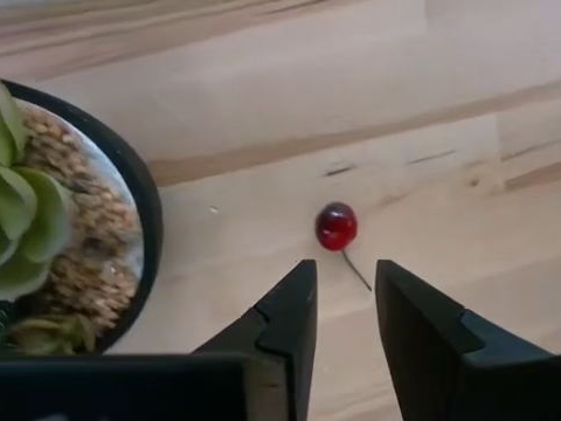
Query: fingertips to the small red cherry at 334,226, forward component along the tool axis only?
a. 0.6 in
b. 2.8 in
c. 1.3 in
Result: b
